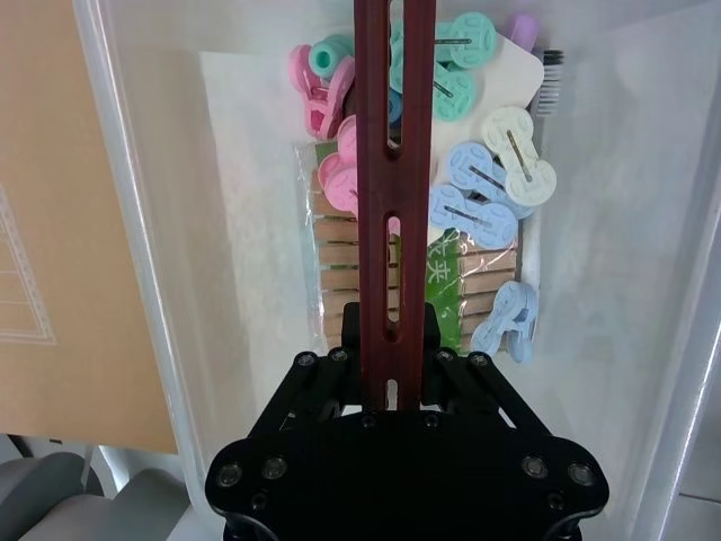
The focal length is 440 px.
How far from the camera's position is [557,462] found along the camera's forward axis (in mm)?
110

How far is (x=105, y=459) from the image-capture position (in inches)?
24.03

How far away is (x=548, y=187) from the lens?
9.14 inches

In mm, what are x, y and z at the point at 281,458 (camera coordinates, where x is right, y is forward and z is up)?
(-20, 113, -48)

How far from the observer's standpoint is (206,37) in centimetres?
26.4

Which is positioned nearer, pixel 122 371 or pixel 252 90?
pixel 252 90

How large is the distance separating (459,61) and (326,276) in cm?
14.2

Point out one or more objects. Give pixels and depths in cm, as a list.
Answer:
- slotted bar [394,169]: 11.9 cm

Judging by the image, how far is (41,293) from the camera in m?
0.424

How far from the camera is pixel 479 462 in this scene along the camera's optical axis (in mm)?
110

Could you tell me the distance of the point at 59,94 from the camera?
343 millimetres

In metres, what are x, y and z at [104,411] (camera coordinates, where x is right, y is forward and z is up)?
(-0.274, 0.472, -0.152)

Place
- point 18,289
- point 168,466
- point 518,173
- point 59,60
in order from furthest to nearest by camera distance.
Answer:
point 168,466 → point 18,289 → point 59,60 → point 518,173

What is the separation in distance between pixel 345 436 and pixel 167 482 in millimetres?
525

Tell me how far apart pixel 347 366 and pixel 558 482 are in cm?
7.3

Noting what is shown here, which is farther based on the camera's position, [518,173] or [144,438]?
[144,438]

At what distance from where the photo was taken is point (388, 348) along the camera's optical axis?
0.142 metres

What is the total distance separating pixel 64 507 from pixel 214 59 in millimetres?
576
